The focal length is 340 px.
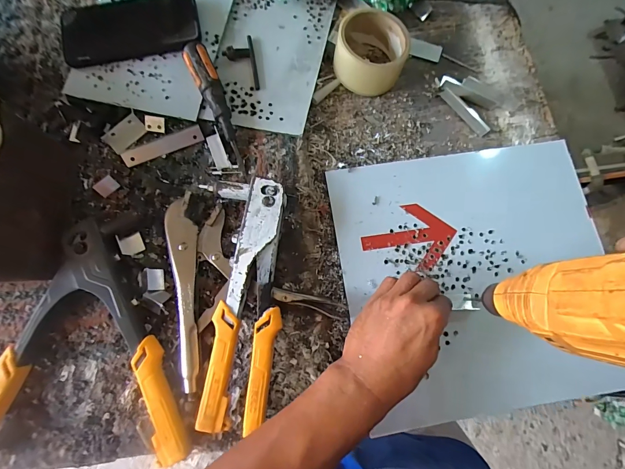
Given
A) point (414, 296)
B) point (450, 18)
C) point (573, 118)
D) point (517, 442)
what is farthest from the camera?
point (573, 118)

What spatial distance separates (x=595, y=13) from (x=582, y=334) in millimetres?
2215

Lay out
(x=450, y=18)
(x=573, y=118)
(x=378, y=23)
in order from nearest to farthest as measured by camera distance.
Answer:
(x=378, y=23), (x=450, y=18), (x=573, y=118)

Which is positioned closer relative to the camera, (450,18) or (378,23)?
(378,23)

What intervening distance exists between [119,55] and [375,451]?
60.4 cm

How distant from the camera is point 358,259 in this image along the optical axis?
373 millimetres

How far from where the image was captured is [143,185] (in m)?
0.39

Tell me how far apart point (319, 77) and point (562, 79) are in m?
1.63

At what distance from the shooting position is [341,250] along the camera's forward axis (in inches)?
14.76

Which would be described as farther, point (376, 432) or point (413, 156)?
point (413, 156)

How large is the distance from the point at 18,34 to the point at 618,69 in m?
2.23

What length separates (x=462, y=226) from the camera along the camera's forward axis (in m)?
0.38

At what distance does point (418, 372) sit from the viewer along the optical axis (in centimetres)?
27.3

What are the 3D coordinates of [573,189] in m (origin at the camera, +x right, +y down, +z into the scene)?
(0.312, -0.054, 0.401)

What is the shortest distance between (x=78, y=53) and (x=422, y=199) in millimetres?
451

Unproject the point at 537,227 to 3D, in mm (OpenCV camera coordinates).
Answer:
(259, -8, 386)

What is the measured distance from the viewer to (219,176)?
1.275 ft

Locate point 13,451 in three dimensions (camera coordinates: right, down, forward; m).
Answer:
(-0.296, 0.215, 0.332)

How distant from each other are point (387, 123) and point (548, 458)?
53.44 inches

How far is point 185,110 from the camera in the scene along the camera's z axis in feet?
1.32

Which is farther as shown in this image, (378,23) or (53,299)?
(378,23)

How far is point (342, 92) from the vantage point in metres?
0.44

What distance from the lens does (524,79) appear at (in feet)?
1.46
